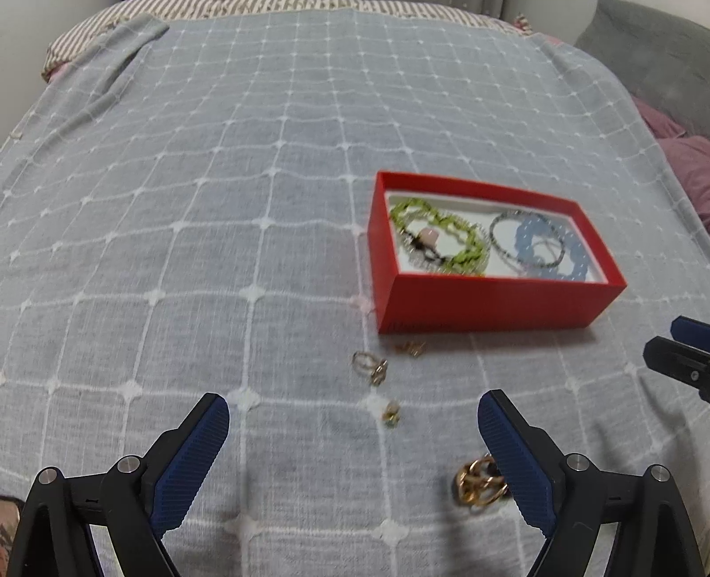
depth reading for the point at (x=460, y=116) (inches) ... 15.4
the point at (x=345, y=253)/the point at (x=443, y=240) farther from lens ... point at (x=345, y=253)
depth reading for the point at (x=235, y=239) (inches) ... 8.3
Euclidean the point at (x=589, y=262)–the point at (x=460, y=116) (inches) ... 12.4
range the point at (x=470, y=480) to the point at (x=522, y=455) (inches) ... 3.2
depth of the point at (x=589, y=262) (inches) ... 7.2
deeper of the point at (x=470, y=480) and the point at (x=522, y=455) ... point at (x=470, y=480)
